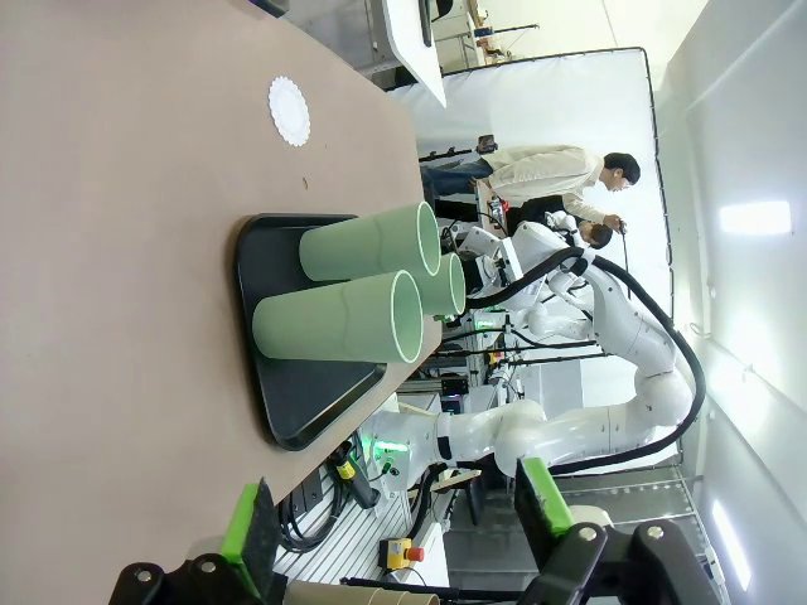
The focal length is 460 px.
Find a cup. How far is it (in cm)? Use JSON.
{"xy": [394, 240], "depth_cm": 47.9}
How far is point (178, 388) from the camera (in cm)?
34.8
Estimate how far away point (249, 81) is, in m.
0.464
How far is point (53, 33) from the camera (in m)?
0.210
